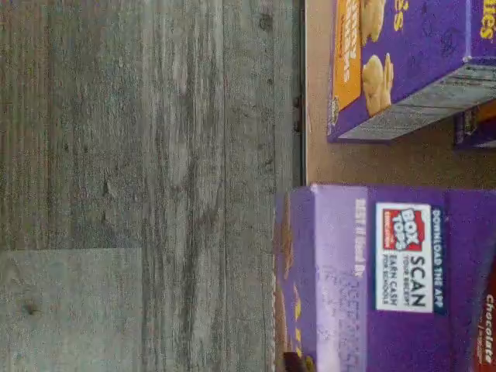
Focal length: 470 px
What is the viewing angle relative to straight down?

About 7 deg.

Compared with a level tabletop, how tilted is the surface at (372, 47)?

About 89 deg.

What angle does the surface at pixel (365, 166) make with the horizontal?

About 4 deg.

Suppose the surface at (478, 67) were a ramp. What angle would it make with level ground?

About 88 deg.

